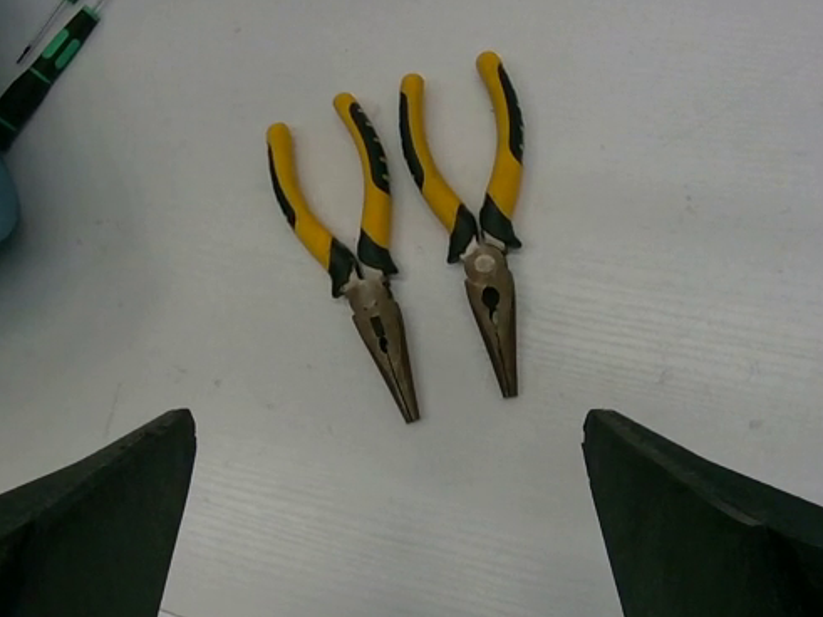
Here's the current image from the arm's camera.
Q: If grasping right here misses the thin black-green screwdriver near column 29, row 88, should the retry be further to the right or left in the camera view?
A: left
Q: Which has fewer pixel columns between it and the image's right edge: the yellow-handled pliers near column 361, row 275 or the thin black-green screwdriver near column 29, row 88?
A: the yellow-handled pliers
